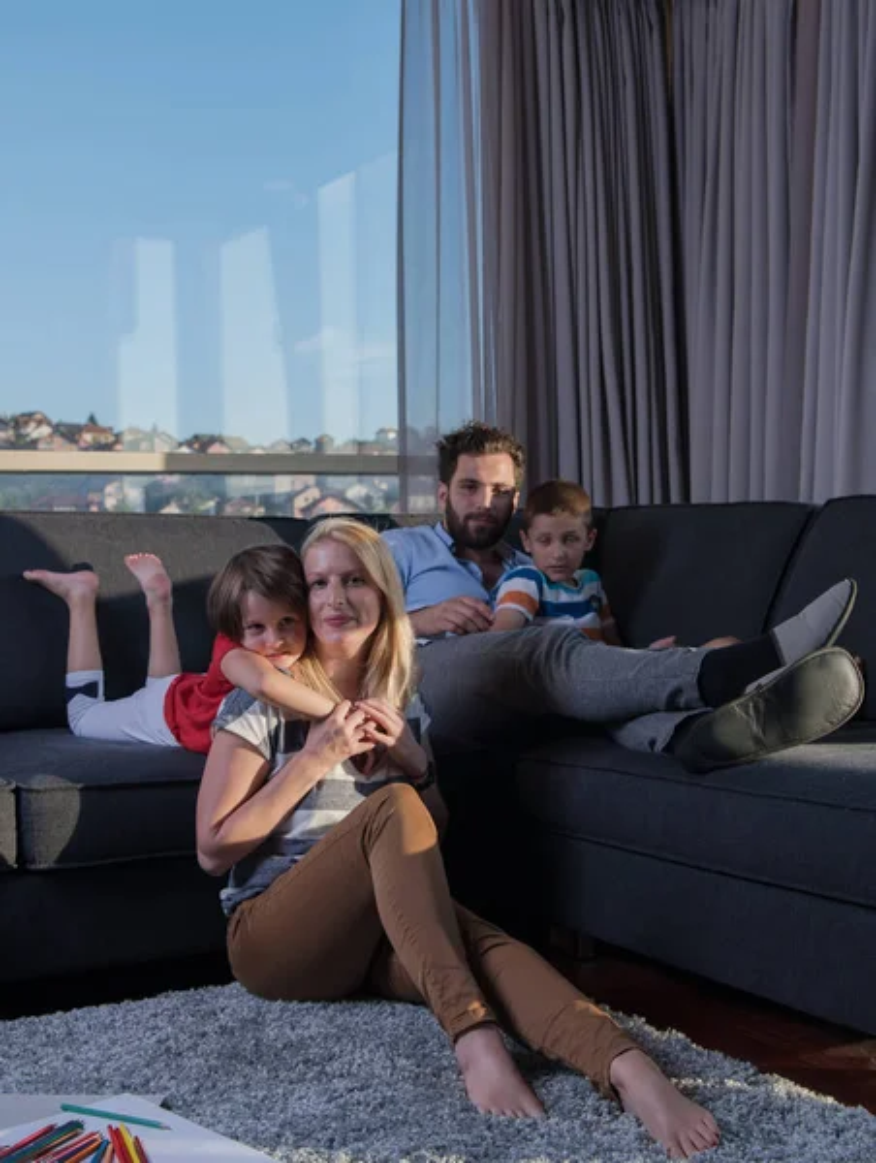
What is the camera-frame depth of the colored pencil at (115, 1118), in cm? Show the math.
Opposite edges: (60, 1106), (170, 1128)
True size across the line of sight ≈ 11.8 cm
Apparent size = √((170 - 60)² + (1128 - 1106)²) = 112 px
Focal length ≈ 1410 px
Distance from the camera = focal length × true size / apparent size = 1410 × 11.8 / 112 = 148.6 cm
